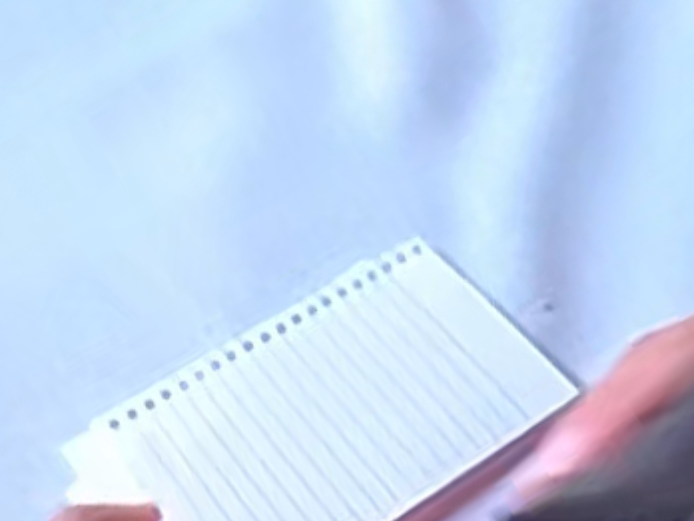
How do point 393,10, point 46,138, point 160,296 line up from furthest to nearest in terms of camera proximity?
point 393,10 → point 46,138 → point 160,296

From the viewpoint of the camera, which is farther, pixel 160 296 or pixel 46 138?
pixel 46 138

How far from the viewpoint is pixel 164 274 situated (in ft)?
1.430

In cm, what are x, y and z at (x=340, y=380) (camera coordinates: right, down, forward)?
(-0.2, 3.8, 40.5)

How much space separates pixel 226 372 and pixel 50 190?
0.105 m

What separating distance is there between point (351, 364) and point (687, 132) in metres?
0.174

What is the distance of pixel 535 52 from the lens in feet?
1.663

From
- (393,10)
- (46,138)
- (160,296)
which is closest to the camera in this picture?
(160,296)

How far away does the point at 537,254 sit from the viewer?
446 millimetres

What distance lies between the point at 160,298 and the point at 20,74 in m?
0.126

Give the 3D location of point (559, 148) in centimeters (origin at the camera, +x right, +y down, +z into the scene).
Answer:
(8.0, -4.2, 48.0)

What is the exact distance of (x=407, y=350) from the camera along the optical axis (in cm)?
41.1

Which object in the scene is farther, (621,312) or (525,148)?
(525,148)

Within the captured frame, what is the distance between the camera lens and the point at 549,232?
453mm

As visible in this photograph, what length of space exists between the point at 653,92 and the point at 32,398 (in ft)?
0.874

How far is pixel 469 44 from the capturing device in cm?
50.8

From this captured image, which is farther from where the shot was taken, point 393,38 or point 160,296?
point 393,38

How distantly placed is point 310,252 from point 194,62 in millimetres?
110

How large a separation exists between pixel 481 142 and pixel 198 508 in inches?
7.13

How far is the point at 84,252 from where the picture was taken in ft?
1.445

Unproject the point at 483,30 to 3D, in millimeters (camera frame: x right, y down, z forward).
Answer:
(55, -93, 513)

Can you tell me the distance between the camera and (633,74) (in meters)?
0.507

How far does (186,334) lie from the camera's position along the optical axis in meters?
0.418
